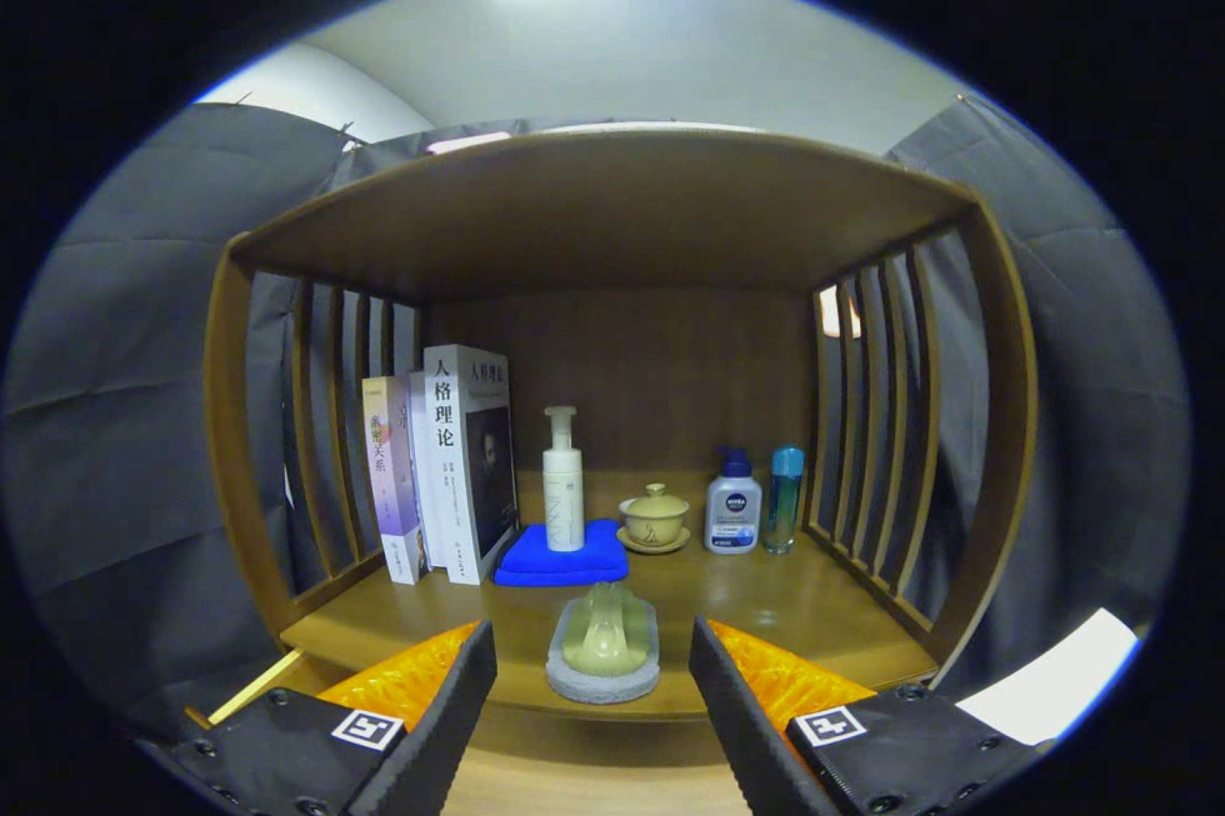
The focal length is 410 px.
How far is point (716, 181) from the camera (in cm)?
20.3
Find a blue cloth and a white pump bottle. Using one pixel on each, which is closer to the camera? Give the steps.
Blue cloth: pixel (535, 566), depth ≈ 39.5 cm
White pump bottle: pixel (564, 460), depth ≈ 43.6 cm
Depths: 39.5 < 43.6
Closer: blue cloth
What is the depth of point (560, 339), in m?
0.515
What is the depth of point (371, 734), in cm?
5.8
